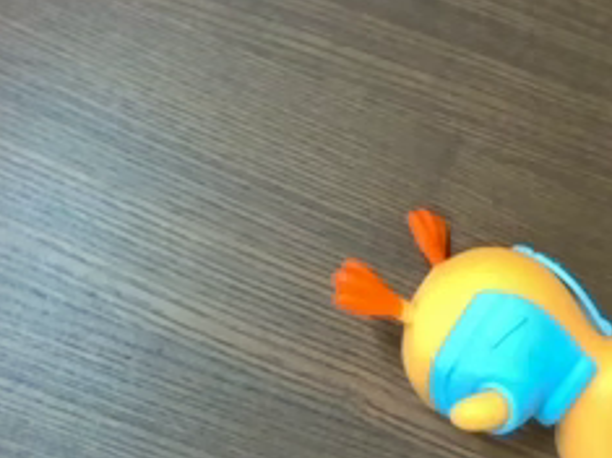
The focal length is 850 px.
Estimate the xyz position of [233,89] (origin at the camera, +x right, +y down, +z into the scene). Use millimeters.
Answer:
(-23, -46, 296)

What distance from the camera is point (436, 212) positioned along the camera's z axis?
0.931 feet

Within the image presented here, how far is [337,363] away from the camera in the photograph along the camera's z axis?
27.1 cm

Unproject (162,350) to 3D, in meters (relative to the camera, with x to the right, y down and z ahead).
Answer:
(-0.044, 0.038, 0.273)

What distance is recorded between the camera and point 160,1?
306mm

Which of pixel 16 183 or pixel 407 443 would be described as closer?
pixel 407 443

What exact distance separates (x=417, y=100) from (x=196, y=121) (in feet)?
0.244

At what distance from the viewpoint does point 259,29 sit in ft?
0.992

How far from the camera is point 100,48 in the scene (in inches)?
11.85

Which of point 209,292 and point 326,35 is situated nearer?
point 209,292

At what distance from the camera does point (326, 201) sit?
11.24 inches

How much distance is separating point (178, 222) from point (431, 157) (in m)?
0.086

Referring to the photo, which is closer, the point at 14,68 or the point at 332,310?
the point at 332,310

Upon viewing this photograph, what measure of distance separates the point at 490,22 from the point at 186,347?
155mm

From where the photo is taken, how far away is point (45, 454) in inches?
10.45

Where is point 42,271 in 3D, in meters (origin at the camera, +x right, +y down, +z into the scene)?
(-0.080, 0.014, 0.281)

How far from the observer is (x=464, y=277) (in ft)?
0.762

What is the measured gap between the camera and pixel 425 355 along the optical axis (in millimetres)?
234

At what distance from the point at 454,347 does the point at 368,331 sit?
0.053m

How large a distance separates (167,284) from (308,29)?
0.100 meters

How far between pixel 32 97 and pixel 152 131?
0.039 metres
